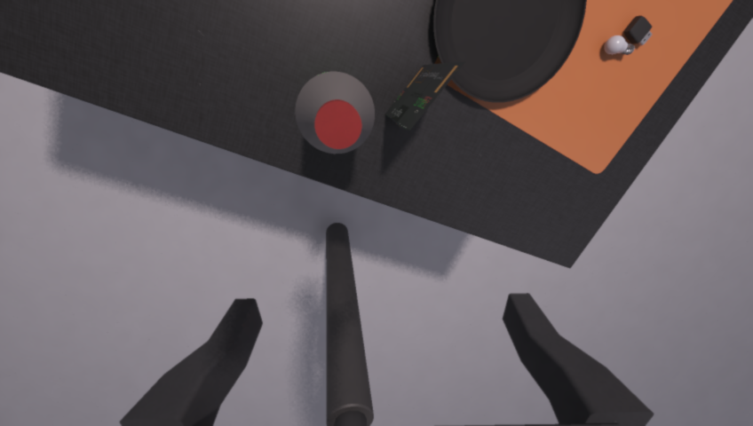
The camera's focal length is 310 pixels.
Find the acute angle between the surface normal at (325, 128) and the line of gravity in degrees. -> 0°
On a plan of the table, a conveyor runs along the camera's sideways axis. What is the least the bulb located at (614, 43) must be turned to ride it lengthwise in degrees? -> 13°
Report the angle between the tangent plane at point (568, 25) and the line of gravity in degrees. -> 65°
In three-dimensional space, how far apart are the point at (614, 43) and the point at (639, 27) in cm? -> 3.9 cm
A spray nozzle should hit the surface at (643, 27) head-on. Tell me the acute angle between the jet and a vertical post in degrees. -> 1°
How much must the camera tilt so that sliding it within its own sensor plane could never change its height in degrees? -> 25°
